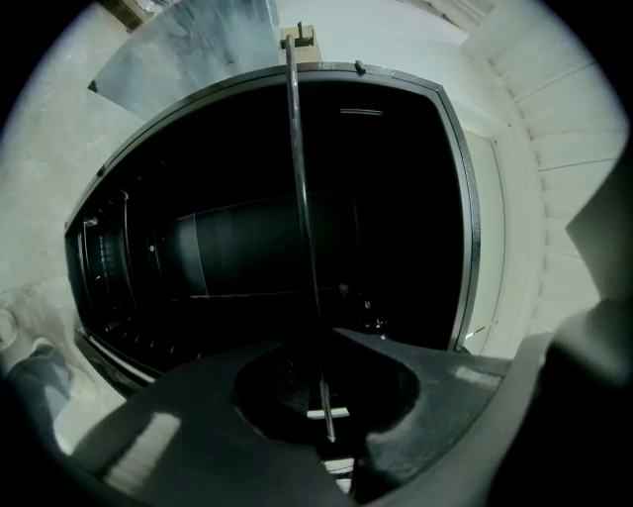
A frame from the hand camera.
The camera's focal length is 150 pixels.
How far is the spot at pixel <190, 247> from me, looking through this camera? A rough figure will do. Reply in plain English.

The spot at pixel <190, 247> sits about 15 in away.

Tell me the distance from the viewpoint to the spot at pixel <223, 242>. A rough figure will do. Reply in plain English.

Around 15 in.

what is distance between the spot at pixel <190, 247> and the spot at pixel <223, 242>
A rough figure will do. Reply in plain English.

About 5 in apart.

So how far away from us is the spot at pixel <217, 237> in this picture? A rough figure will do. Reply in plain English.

15 in or so.

